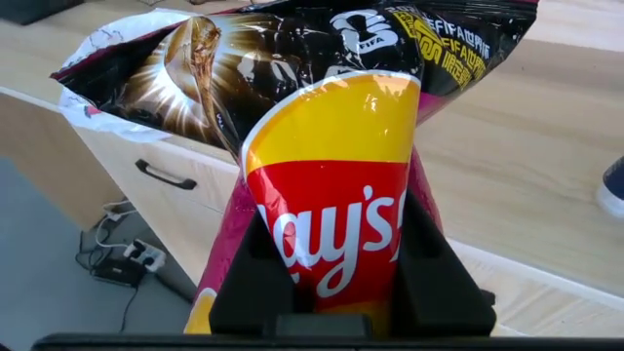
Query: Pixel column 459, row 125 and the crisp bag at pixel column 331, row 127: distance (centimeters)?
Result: 47.3 cm
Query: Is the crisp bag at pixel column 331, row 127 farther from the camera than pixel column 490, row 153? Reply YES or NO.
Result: NO
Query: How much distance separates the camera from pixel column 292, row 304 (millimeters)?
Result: 70 mm
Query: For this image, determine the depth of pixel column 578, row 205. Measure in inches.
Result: 15.0 in
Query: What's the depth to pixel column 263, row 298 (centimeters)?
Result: 7.1 cm
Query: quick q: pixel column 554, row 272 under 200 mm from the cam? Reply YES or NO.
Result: NO
